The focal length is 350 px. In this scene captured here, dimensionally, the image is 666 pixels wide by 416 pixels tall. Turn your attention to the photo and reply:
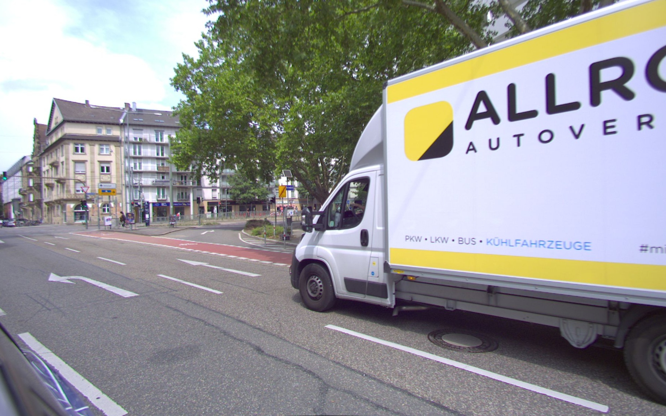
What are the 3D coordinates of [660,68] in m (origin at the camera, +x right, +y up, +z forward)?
(2.41, 0.97, 2.50)

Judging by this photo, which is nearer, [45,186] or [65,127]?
[65,127]

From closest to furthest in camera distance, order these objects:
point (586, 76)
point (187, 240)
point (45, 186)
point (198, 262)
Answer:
point (586, 76), point (198, 262), point (187, 240), point (45, 186)

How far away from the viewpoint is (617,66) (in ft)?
8.77

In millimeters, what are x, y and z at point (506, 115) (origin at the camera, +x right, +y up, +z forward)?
(1674, 829, 3246)

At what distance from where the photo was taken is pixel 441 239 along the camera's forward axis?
3.83 metres

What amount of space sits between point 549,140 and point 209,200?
257 ft

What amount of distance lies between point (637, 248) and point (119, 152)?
76.8 metres

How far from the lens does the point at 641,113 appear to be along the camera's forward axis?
2.58 meters

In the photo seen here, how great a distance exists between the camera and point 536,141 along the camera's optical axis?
10.1 ft

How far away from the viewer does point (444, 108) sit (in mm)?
3682

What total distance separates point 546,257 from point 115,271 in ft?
32.4

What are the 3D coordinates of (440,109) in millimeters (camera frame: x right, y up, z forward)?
(1201, 1017, 3708)

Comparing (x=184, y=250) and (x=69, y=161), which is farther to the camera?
(x=69, y=161)

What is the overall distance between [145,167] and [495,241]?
74956mm

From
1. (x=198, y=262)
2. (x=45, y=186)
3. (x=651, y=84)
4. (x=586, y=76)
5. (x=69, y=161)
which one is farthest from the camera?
(x=45, y=186)

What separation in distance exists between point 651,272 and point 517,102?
1.67m

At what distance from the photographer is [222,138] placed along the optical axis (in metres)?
32.4

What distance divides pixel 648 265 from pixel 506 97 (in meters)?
1.73

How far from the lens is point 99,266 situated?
399 inches

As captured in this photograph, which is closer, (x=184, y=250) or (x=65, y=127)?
(x=184, y=250)

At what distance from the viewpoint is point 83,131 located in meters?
63.9

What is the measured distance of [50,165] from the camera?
6733 cm
